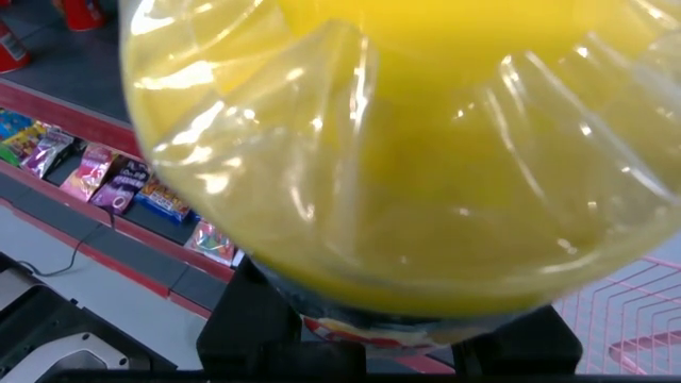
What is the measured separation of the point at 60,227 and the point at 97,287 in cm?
29.7

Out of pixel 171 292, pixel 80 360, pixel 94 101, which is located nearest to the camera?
pixel 80 360

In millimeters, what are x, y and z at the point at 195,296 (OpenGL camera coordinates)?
(-467, -342, -1149)

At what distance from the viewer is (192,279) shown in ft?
3.87

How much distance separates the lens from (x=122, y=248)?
1268 mm

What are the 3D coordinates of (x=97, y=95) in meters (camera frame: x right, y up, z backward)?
(-0.337, 0.136, -0.490)

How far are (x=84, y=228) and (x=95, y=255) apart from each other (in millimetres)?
124

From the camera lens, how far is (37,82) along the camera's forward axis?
0.52m

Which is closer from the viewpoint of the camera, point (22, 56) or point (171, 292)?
point (22, 56)

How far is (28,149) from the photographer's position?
1.02m

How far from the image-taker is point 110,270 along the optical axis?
1297 millimetres

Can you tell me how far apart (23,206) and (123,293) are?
60.8 cm

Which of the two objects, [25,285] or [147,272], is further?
[147,272]

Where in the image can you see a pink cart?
[629,309]

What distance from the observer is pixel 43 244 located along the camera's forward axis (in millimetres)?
1373

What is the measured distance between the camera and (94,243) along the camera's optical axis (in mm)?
1292

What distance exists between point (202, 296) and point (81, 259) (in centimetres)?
57.1

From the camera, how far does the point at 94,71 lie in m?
0.53
